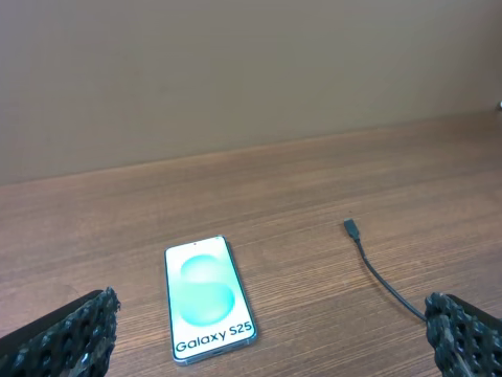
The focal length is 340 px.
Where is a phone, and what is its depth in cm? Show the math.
Pixel: (212, 326)
Edges: (169, 308), (242, 290)
Apparent size = sqrt((242 - 169)^2 + (308 - 290)^2) = 75 px
Physical size ≈ 6.9 cm
Distance = focal length * physical size / apparent size = 340 * 6.9 / 75 = 31.3 cm
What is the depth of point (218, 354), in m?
0.277
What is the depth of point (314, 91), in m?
0.641
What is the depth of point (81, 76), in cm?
51.0
